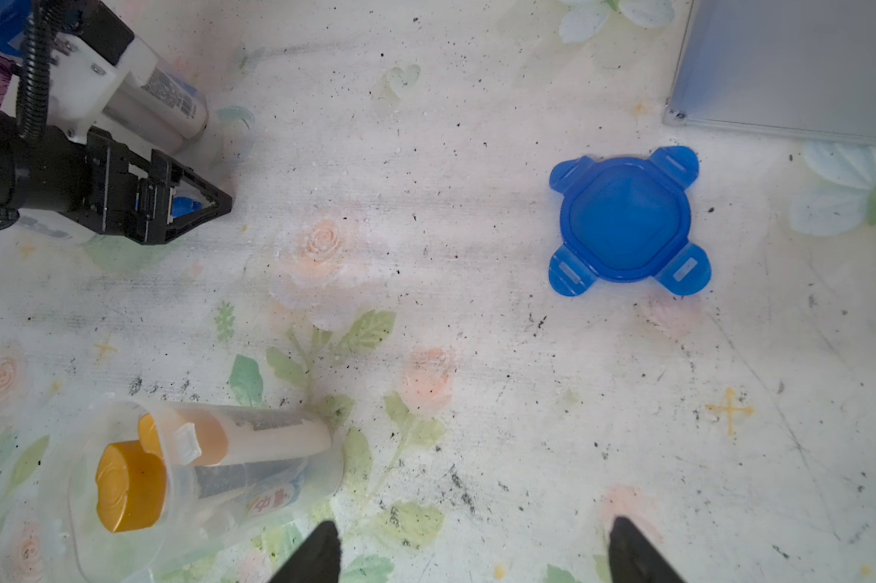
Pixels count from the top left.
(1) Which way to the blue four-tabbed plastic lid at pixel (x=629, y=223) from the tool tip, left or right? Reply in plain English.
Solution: The answer is right.
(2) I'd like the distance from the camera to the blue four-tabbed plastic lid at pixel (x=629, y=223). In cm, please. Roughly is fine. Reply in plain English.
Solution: Close to 27 cm.
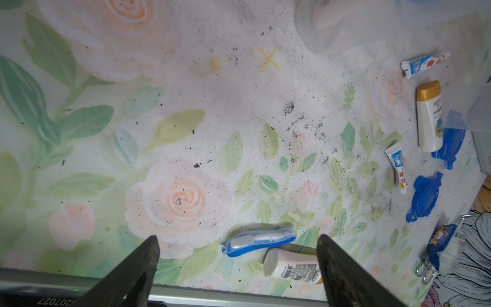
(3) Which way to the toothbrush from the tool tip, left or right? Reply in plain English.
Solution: The answer is right.
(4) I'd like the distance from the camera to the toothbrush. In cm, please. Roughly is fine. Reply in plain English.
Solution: Close to 22 cm.
